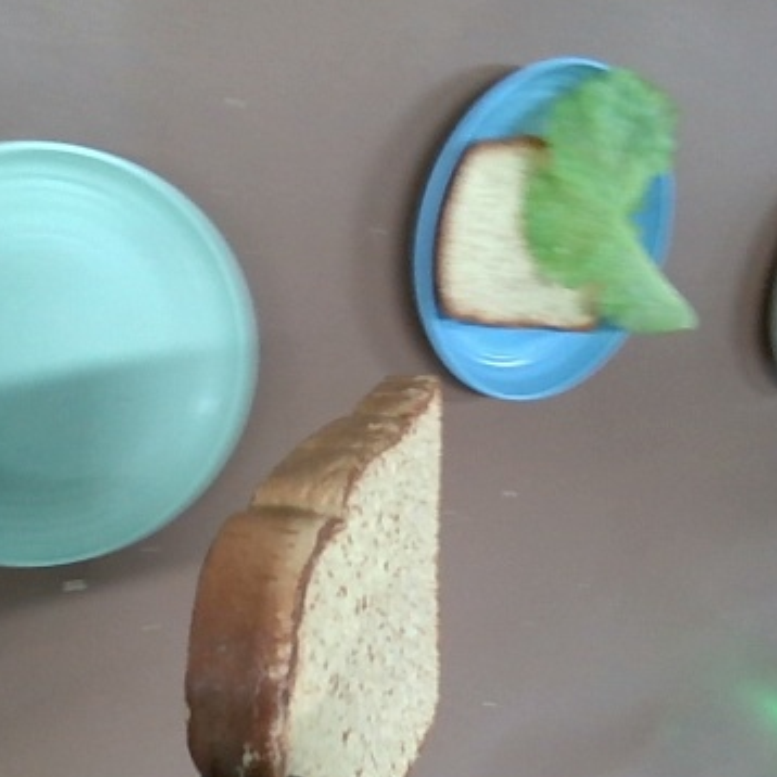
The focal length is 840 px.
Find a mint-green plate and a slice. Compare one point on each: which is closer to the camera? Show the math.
Mint-green plate: pixel (27, 339), depth ~ 39.6 cm
Slice: pixel (491, 281), depth ~ 49.9 cm
Comparison: 39.6 < 49.9
Closer to the camera: mint-green plate
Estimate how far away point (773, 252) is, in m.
0.66
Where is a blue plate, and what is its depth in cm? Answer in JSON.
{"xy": [500, 361], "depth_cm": 54.1}
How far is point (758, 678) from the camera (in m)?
0.92
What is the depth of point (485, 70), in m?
0.47
